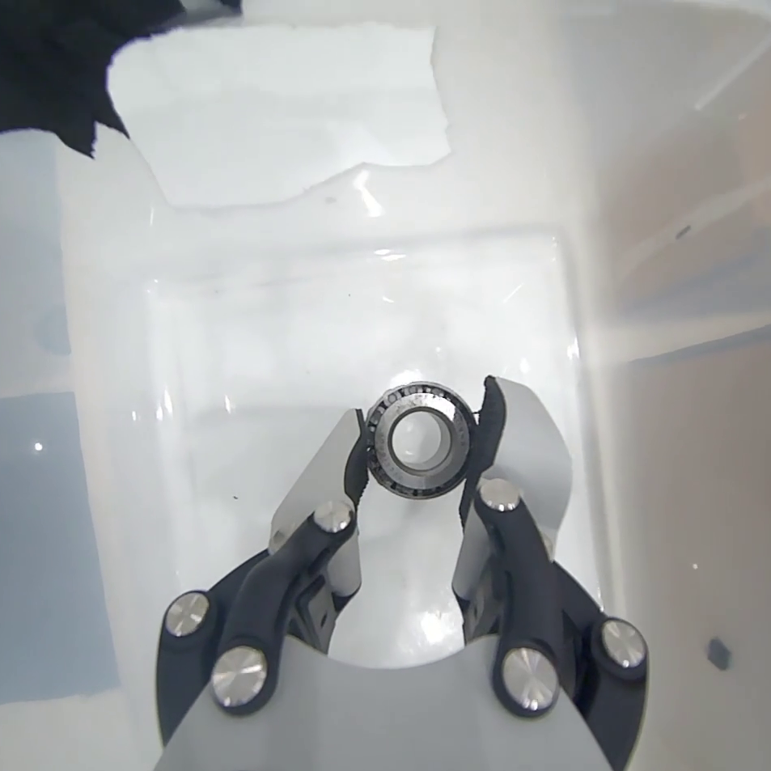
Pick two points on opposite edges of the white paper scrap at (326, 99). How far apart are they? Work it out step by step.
Physical span ≈ 6.7 cm
Endpoints: (127, 130), (434, 83)
Span in the image = √((434 - 127)² + (130 - 83)²) = 311 px
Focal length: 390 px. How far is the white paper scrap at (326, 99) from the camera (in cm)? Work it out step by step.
Depth = focal length × physical span / span in the image = 390 × 6.7 / 311 = 8.4 cm
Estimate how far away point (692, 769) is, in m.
0.117
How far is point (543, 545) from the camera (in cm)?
7.8
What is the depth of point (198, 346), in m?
0.148
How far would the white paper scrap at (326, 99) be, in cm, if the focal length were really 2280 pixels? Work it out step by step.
Depth = focal length × physical span / span in the image = 2280 × 6.7 / 311 = 49.1 cm
